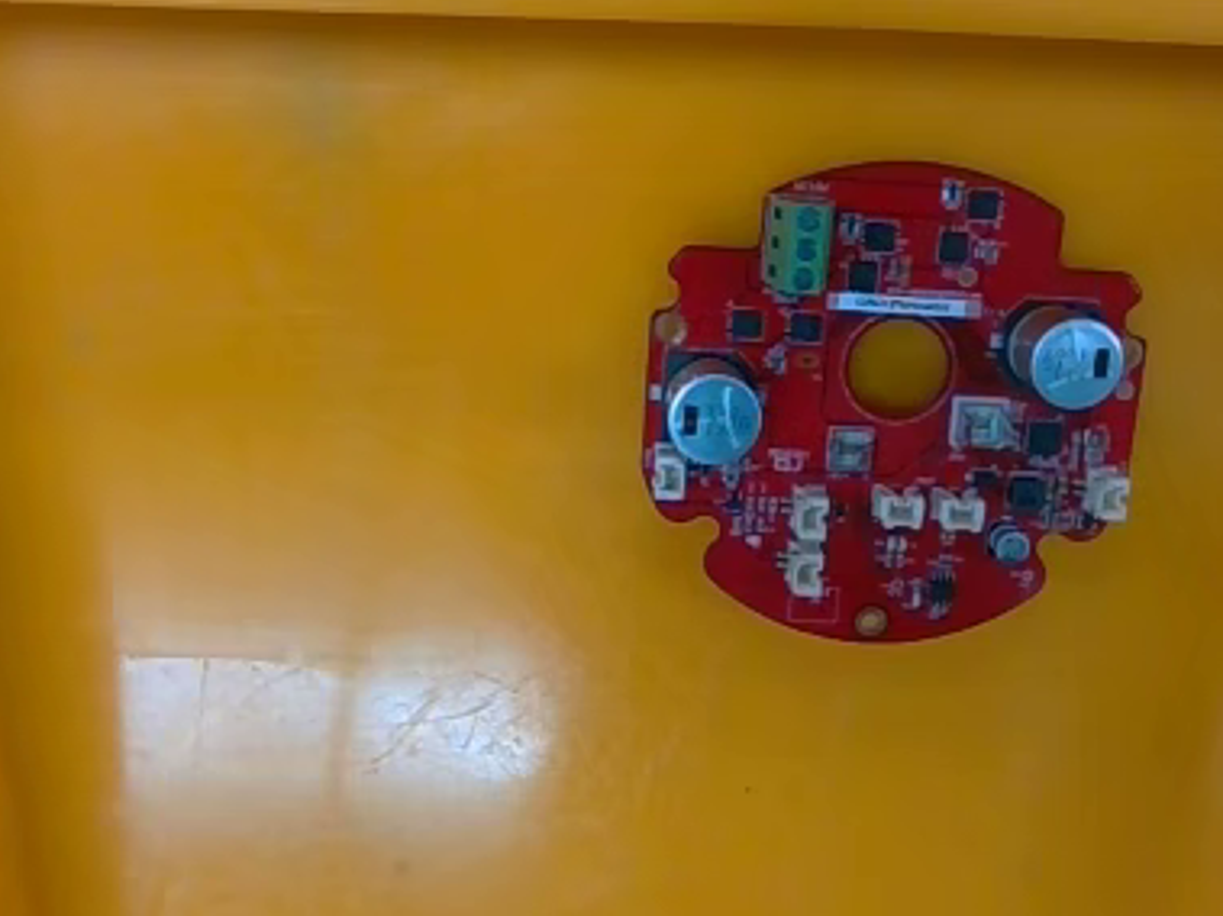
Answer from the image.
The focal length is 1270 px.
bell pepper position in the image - Not visible
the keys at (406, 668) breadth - Not in view
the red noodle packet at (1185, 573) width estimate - Not in frame
